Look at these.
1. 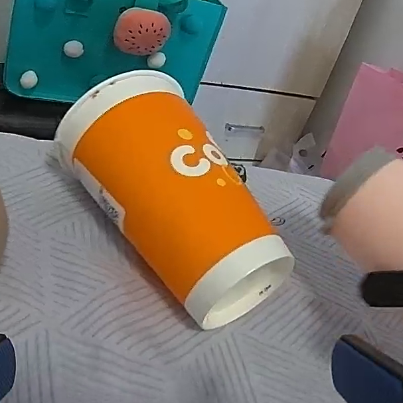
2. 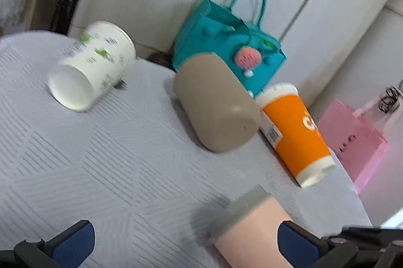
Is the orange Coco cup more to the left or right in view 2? right
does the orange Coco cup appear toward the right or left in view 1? left
